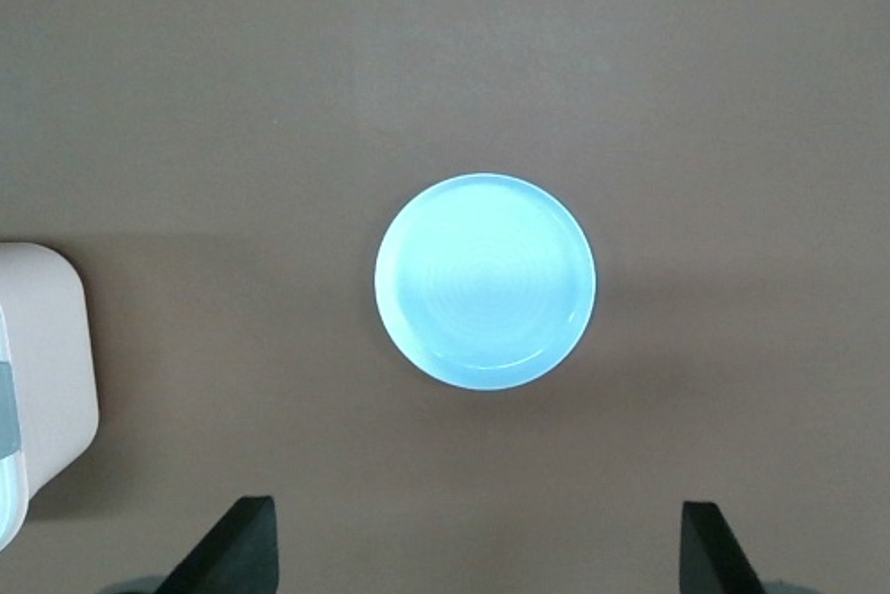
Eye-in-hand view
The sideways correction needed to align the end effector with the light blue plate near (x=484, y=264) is 1.0 in left.
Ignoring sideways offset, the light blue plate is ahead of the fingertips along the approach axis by 16.9 in.
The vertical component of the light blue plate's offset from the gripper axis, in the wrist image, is 0.5 in up.
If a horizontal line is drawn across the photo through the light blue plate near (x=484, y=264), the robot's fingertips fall below it.
